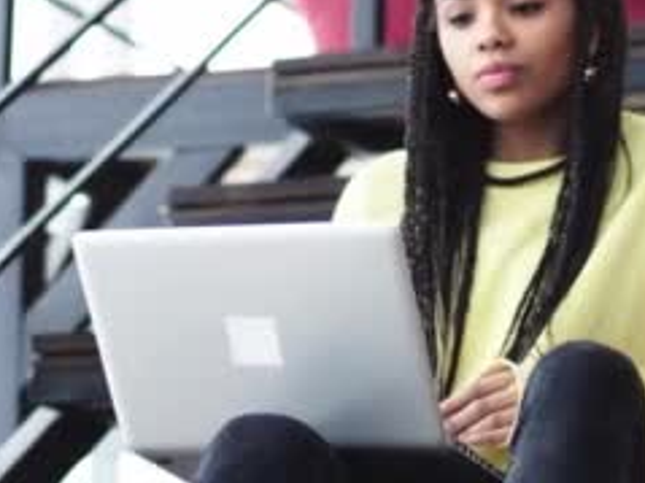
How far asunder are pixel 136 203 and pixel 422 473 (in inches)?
53.3

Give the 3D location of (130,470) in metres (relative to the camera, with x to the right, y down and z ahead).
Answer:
(-0.29, 0.35, 4.42)

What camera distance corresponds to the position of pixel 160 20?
450 cm

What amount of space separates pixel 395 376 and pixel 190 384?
18cm

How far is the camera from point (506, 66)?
7.75 ft

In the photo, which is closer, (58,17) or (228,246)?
(228,246)

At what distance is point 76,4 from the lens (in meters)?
4.29

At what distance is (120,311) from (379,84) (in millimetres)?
977

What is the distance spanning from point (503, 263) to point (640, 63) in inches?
28.2

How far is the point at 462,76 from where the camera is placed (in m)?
2.39

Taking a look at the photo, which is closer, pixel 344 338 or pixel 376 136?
pixel 344 338

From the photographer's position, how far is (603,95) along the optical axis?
2373 millimetres

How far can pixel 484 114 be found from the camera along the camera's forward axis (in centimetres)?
247

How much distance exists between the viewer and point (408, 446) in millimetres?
2120

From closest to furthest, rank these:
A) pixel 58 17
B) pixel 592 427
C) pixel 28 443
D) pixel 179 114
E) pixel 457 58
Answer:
pixel 592 427
pixel 457 58
pixel 28 443
pixel 179 114
pixel 58 17

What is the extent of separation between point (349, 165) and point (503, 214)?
114 centimetres

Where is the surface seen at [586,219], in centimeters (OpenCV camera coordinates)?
(21, -2, 234)

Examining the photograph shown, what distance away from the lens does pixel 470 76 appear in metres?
2.38

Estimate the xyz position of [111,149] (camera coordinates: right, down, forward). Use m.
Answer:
(-0.22, -0.10, 3.02)

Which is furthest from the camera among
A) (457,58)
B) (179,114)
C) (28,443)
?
(179,114)

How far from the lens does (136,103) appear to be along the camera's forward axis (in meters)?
3.50

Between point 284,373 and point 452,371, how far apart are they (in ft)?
0.77

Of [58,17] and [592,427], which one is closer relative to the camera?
[592,427]
